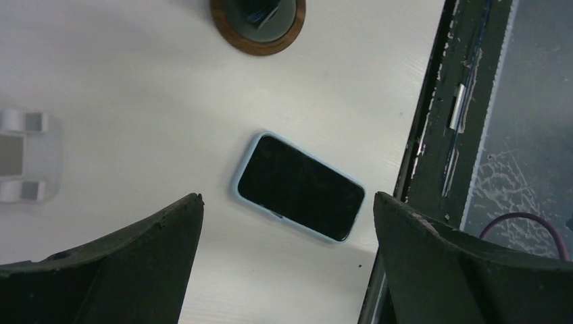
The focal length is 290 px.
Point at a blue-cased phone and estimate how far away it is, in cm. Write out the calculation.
Pixel: (298, 187)
Edges: (283, 221), (315, 158)
Apparent span = sqrt((315 - 283)^2 + (221 - 158)^2) = 71 px
Physical span ≈ 7.5 cm
Distance from the camera = focal length * physical span / apparent span = 290 * 7.5 / 71 = 30.6 cm
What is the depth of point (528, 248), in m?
0.502
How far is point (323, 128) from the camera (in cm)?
33.1
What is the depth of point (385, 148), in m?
0.370
